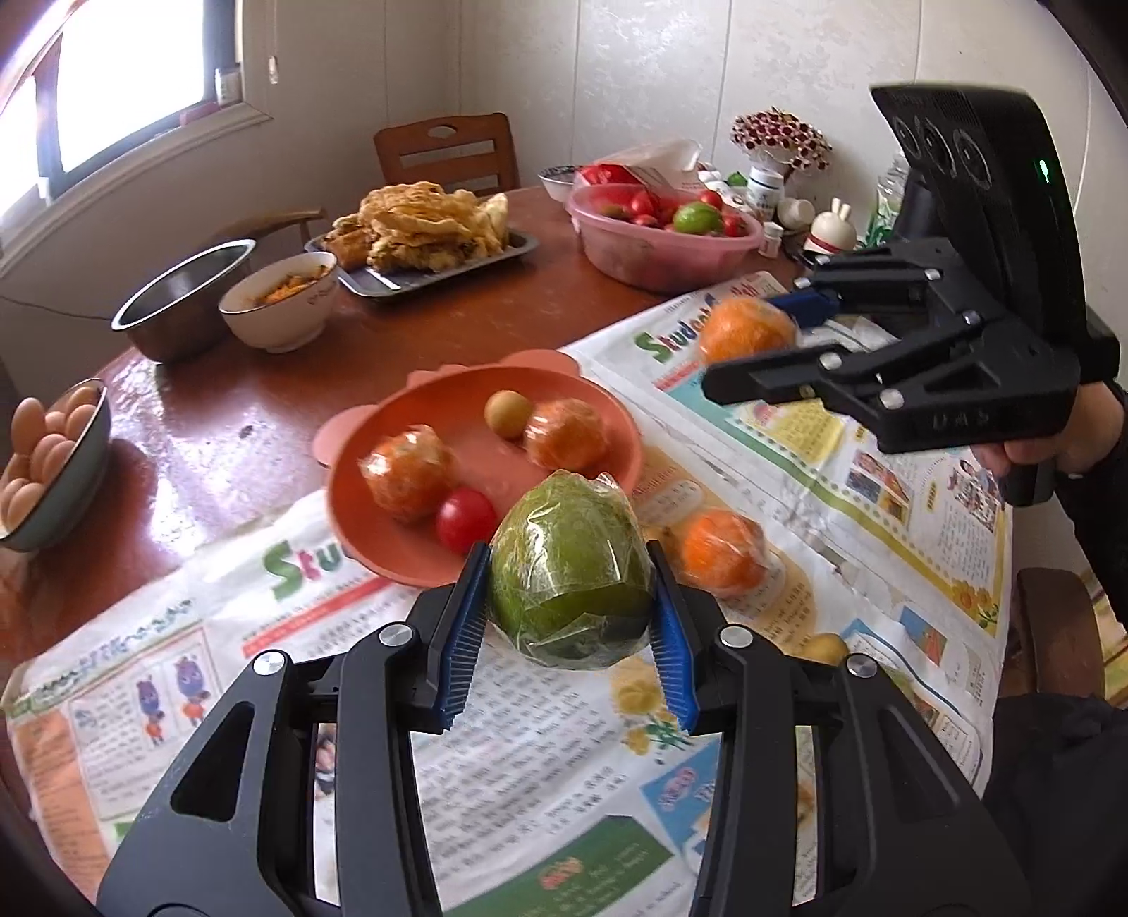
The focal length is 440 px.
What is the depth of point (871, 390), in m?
0.107
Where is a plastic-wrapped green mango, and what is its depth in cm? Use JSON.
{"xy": [569, 561], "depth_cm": 9.1}
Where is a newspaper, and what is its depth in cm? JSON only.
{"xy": [565, 794], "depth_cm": 12.3}
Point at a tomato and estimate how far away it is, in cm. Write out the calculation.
Pixel: (464, 520)
Opposite edges: (445, 546), (485, 496)
Apparent size = sqrt((485 - 445)^2 + (546 - 496)^2) = 64 px
Actual size: about 2.8 cm
Depth = focal length * actual size / apparent size = 440 * 2.8 / 64 = 19.2 cm
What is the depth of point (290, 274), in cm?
33.1
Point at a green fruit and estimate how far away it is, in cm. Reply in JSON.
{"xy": [695, 218], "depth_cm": 35.4}
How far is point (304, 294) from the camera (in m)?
0.275
